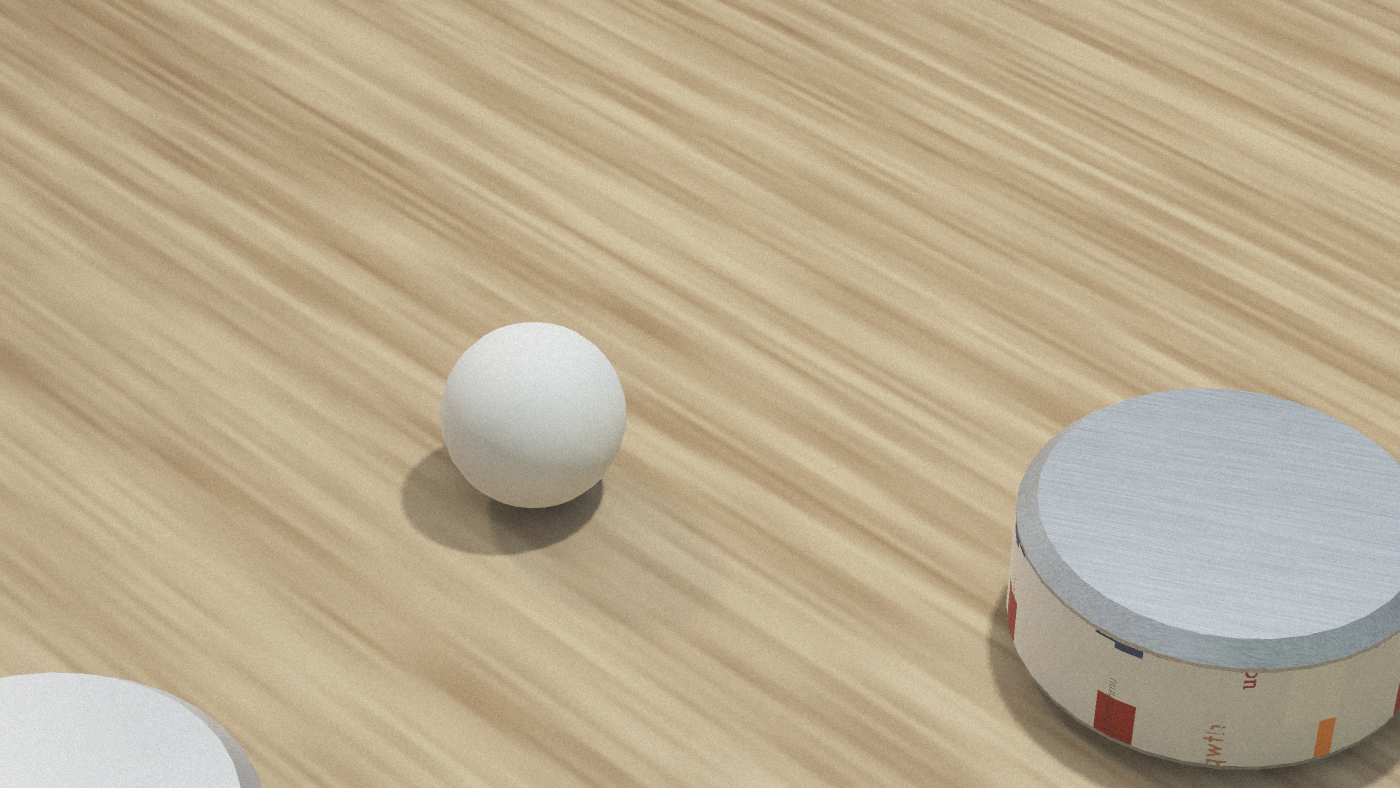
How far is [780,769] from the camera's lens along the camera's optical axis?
60.4 cm

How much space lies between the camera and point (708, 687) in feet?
2.040

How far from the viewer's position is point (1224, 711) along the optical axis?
0.589 meters

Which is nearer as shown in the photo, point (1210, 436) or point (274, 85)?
point (1210, 436)

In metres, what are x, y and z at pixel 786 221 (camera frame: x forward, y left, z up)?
(0.751, -0.021, 0.042)

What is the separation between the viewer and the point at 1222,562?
60.0cm

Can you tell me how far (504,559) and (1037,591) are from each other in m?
0.118

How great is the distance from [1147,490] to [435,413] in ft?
0.549

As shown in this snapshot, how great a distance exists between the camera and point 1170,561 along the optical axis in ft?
1.969

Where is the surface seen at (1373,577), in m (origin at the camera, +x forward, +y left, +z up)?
(0.597, -0.131, -0.036)

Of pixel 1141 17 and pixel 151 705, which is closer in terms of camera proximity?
pixel 151 705

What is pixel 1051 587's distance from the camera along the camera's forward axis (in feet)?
1.968

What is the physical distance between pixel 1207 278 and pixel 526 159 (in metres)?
0.172

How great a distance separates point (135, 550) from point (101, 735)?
0.098 meters

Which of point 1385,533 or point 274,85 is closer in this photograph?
point 1385,533

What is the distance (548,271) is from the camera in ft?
2.407

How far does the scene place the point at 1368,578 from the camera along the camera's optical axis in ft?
1.957
